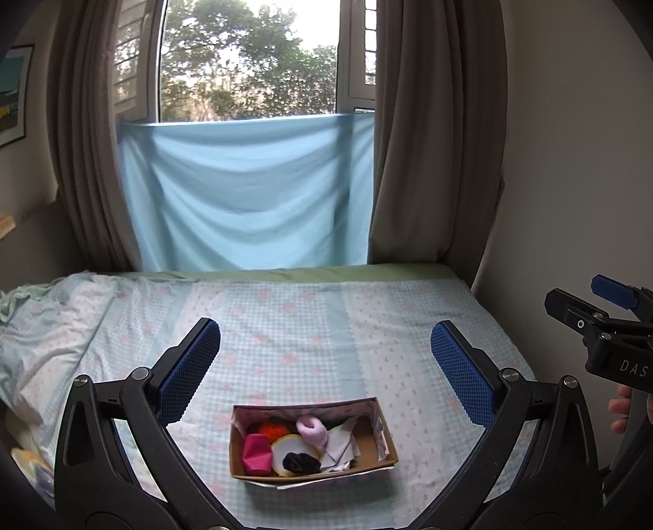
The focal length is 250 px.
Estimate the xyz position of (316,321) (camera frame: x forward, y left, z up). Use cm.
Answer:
(80.3, 3.4, -23.6)

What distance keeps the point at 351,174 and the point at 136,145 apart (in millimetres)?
1074

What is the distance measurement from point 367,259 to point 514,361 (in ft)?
2.535

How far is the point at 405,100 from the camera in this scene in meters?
0.751

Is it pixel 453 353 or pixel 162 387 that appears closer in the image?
pixel 162 387

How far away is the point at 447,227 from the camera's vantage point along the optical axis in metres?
1.009

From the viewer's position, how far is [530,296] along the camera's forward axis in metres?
0.737

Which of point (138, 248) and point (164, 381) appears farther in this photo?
point (138, 248)

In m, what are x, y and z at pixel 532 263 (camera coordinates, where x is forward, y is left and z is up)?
(0.734, -0.799, -0.053)

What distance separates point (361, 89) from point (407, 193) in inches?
19.85

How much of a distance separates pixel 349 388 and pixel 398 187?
2.414ft

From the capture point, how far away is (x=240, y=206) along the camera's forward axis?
111.7 cm

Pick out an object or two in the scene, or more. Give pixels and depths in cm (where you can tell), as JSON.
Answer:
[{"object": "bed", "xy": [326, 314], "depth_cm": 83.4}, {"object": "pink fuzzy ring", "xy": [312, 429]}, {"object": "orange pompom", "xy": [273, 429], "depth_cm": 43.3}, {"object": "cardboard box", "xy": [389, 448], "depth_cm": 37.2}, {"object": "light blue sheet", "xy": [249, 195], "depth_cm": 110.0}]

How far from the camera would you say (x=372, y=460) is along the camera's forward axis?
1.340 ft

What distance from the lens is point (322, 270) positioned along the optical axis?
104.8cm

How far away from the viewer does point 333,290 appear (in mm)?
935

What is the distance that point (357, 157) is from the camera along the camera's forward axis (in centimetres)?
108.0
